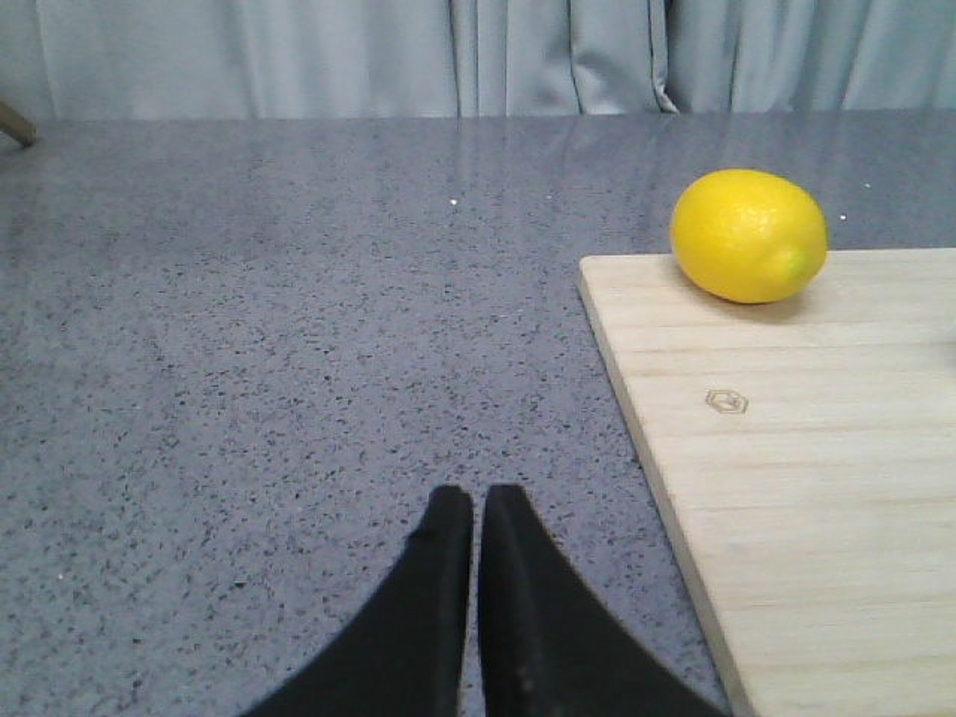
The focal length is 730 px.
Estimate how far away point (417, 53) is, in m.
0.68
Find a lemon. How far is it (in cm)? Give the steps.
Pixel: (749, 230)
Opposite edges: (749, 169), (749, 302)
Span in the image = 302 - 169 = 133 px
Real span ≈ 6.8 cm
Distance = focal length * real span / span in the image = 730 * 6.8 / 133 = 37.3 cm
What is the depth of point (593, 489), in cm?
29.7
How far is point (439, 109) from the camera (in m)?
0.71
